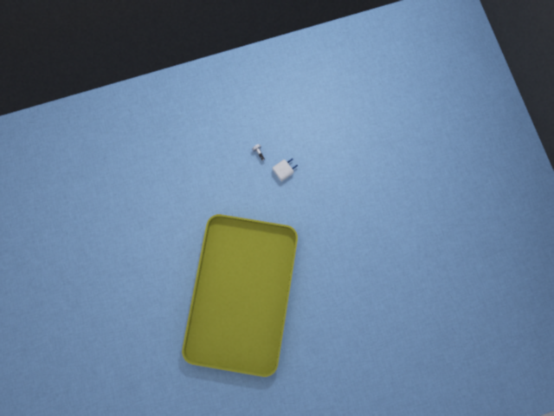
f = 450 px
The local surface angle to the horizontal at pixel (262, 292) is 0 deg.
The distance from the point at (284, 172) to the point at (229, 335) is 15.3 inches.
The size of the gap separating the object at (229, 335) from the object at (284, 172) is 4.0 inches.
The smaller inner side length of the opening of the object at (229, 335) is 7.9 inches.
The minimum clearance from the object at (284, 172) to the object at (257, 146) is 1.0 inches.
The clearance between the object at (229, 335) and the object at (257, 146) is 5.6 inches.
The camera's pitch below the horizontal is 80 deg.
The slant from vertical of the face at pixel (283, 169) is 89 deg.
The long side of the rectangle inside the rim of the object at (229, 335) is 12.7 inches.
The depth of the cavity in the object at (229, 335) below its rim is 1.0 inches.
